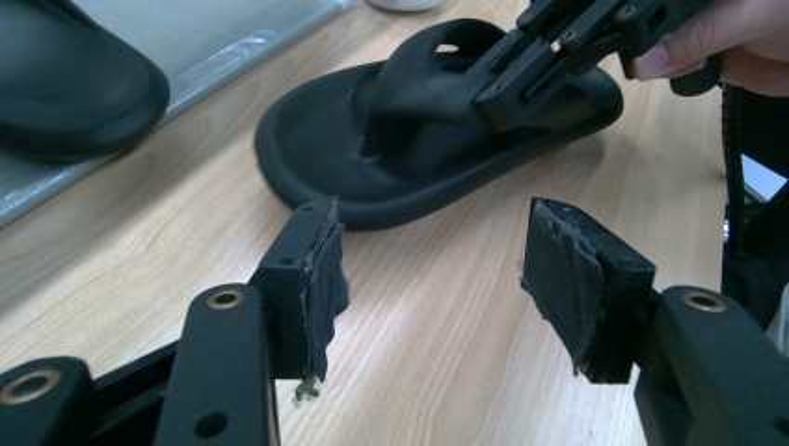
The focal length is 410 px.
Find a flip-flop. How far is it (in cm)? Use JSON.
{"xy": [376, 136], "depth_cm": 21.5}
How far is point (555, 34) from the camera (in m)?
0.203
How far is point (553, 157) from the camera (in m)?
0.312
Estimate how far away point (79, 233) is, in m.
0.205
